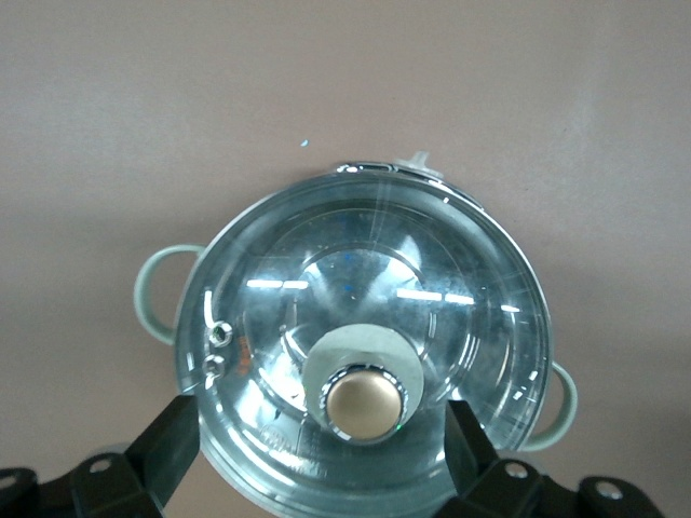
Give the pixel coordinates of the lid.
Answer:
[432,271]

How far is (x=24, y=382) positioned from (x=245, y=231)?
0.33m

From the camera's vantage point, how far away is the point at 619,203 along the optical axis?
1.253ft

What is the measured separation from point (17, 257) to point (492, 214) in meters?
0.45

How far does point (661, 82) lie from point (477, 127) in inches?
6.55

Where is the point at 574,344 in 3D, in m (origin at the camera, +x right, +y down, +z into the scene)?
(0.218, 0.078, 0.400)

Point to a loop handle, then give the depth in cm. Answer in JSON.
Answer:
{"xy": [158, 291], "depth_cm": 39.5}

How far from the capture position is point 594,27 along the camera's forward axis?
362 millimetres

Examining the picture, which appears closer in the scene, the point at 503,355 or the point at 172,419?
the point at 172,419

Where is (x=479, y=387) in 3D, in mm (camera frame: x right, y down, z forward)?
(91, 86, 288)

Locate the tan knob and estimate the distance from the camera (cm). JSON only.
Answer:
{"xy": [364, 401], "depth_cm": 20.6}

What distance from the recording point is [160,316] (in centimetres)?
39.9

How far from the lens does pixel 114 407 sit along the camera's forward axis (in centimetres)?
41.2

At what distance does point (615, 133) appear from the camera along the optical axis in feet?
1.23

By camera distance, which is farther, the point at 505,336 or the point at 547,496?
the point at 505,336

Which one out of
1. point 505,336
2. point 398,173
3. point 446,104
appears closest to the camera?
point 398,173

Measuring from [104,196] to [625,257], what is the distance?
488 millimetres

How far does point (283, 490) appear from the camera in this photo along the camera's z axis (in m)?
0.28

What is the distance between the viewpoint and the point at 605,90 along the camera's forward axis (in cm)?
36.9

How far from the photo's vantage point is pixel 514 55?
0.36m
